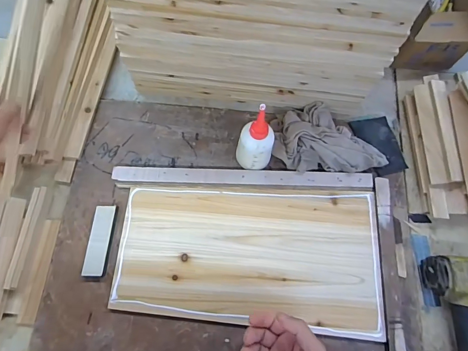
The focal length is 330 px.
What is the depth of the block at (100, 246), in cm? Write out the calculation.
Edges: (106, 205), (91, 279)
Physical span ≈ 12.1 cm
Span in pixels = √((106 - 91)² + (279 - 205)²) = 76 px
Distance from the camera = focal length × physical span / span in pixels = 330 × 12.1 / 76 = 52.5 cm
